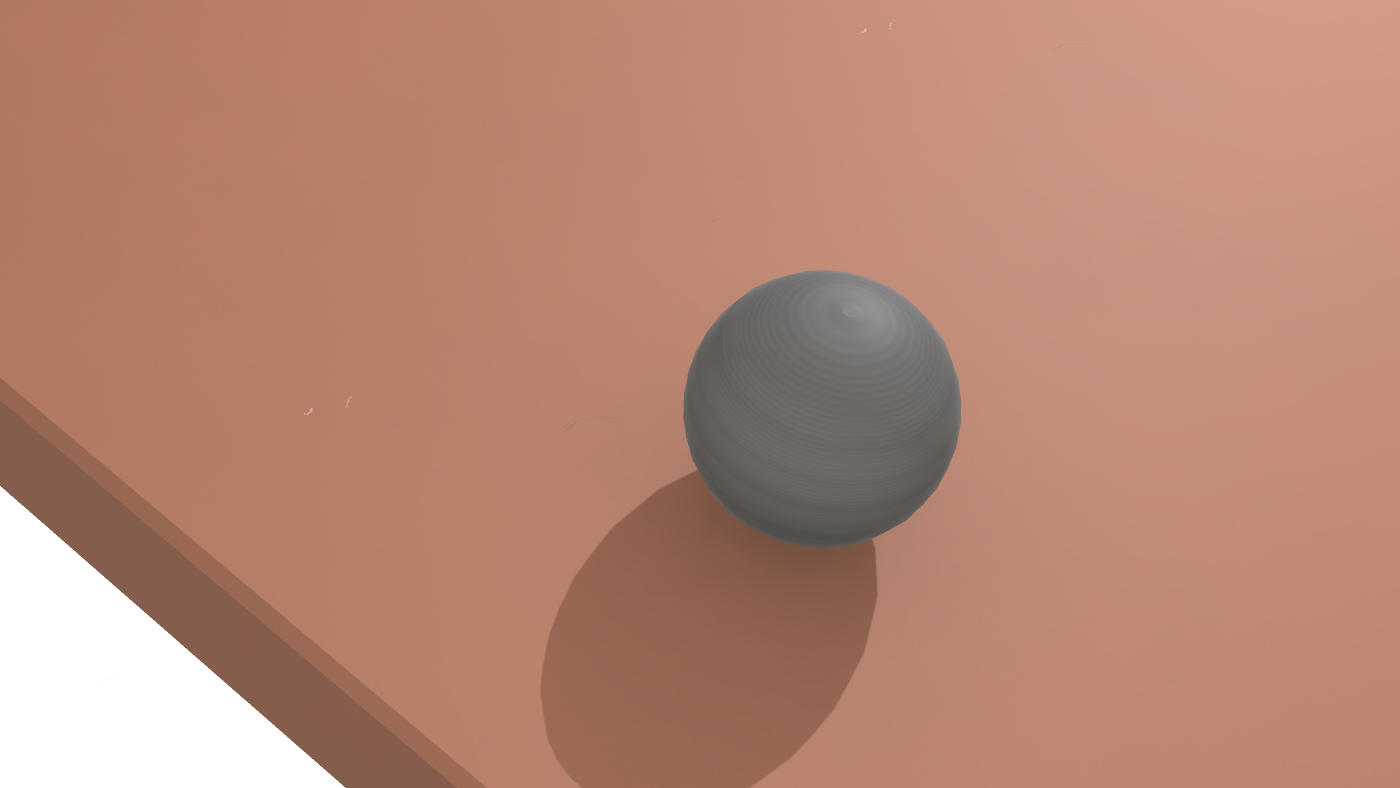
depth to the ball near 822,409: 0.27 m.
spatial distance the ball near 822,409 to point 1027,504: 0.06 m.
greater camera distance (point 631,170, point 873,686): Point 631,170.
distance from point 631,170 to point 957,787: 0.14 m.
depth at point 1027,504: 0.31 m.
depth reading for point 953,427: 0.28 m.
